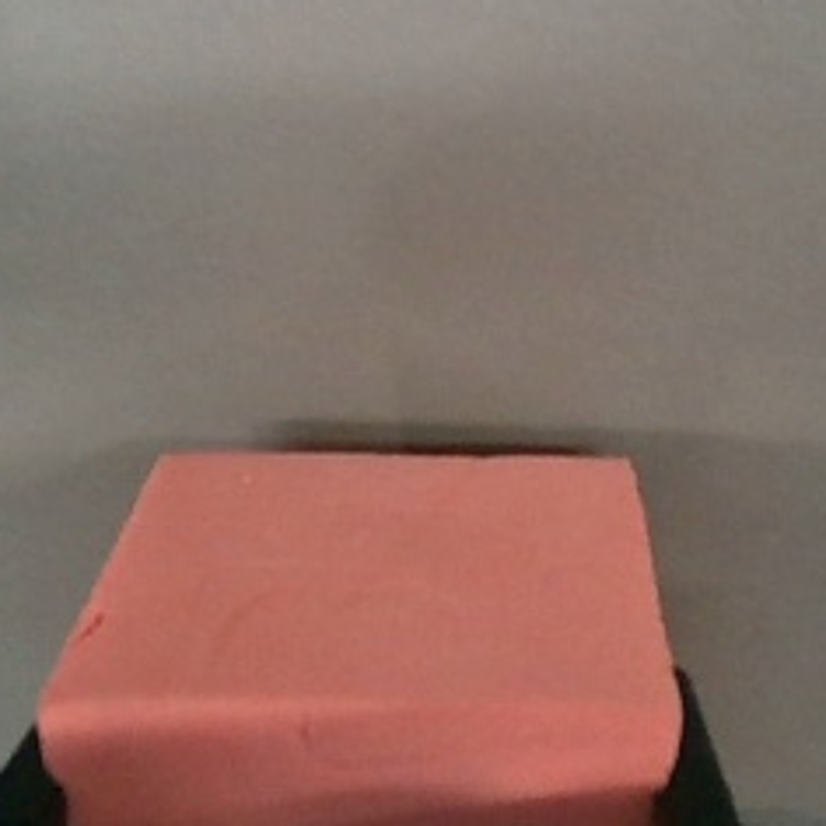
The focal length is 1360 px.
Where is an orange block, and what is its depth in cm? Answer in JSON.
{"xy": [358, 719], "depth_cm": 12.0}
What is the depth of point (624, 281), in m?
0.180
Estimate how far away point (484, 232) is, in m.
0.179
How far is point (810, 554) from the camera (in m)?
0.192
